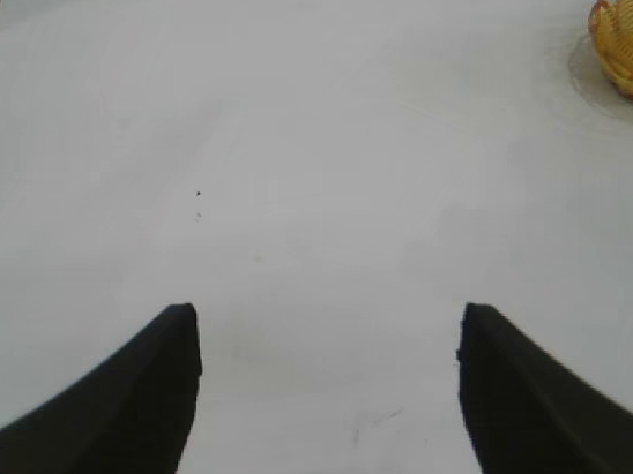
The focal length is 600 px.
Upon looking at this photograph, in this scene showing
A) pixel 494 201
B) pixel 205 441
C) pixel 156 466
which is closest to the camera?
pixel 156 466

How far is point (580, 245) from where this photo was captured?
0.384 meters

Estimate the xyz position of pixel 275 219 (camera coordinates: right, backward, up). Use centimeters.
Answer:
(-2.9, -41.9, 1.2)

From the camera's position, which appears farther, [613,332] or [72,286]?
[72,286]

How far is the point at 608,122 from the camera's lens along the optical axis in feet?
1.425

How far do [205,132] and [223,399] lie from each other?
21.3 cm

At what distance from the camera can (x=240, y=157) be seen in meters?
0.452

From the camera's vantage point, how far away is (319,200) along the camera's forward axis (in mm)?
424

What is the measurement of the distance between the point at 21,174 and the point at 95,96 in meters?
0.090

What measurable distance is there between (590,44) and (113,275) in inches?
16.17

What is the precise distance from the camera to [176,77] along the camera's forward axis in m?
0.506

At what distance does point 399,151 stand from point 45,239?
10.28 inches

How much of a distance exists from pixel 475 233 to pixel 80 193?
287 mm

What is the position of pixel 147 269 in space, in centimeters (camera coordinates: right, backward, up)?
(-11.4, -40.7, -2.2)

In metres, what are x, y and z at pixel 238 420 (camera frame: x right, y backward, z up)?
(-0.044, -0.348, -0.105)

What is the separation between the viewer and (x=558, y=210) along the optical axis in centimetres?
40.0

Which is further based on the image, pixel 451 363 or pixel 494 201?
pixel 494 201

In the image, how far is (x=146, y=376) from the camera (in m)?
0.094

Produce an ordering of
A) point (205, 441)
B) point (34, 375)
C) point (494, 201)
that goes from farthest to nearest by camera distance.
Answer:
point (494, 201), point (34, 375), point (205, 441)

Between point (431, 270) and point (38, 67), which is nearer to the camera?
point (431, 270)

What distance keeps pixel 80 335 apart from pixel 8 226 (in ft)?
0.370

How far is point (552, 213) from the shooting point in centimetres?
39.9

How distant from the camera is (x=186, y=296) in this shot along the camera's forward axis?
15.50 inches
